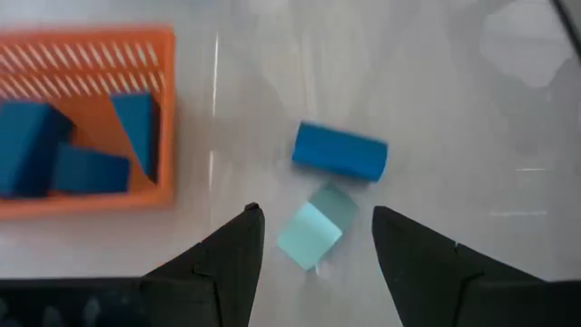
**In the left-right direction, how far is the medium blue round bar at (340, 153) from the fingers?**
right 0.022 meters

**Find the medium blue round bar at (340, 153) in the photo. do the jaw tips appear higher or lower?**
lower

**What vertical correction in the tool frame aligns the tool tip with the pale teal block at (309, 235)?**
down 0.051 meters

